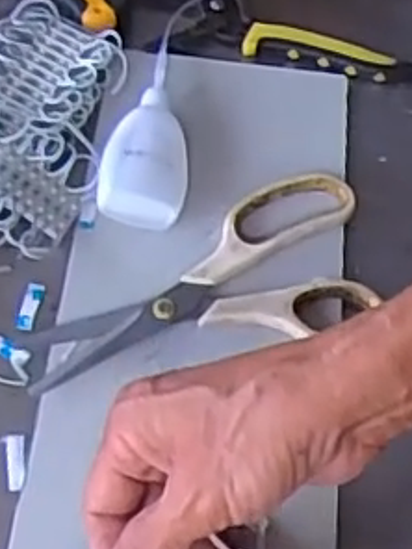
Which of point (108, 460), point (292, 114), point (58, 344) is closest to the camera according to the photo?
point (108, 460)

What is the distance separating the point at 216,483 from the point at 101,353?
145mm

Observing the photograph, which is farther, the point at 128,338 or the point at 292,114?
the point at 292,114

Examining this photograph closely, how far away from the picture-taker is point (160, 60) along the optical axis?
58.3 cm

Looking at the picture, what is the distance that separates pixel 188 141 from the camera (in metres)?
0.551

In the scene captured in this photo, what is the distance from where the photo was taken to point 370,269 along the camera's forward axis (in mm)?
542

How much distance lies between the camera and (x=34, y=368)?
499 millimetres

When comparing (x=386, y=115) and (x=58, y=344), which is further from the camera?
(x=386, y=115)

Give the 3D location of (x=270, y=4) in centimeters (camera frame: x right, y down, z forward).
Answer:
(3.8, -16.1, 60.9)

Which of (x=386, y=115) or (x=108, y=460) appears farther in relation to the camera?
(x=386, y=115)

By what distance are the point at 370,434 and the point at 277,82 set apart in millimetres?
272

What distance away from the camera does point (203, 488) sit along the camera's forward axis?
14.52 inches

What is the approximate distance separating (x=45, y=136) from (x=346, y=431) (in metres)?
0.242

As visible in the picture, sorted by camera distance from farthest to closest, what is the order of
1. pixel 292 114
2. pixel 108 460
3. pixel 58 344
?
pixel 292 114
pixel 58 344
pixel 108 460

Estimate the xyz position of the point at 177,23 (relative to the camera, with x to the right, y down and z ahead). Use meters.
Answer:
(-0.017, -0.151, 0.617)

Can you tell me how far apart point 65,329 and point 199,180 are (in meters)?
0.108

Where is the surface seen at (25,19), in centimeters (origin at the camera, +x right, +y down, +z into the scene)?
(-10.2, -14.3, 57.7)

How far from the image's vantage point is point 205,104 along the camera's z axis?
0.570 metres

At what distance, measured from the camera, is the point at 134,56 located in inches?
23.04

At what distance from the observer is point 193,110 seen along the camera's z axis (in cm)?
56.6

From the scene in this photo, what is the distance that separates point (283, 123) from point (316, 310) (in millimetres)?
117

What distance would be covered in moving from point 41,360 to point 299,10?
0.857ft

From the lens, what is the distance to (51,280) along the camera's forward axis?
1.715 feet
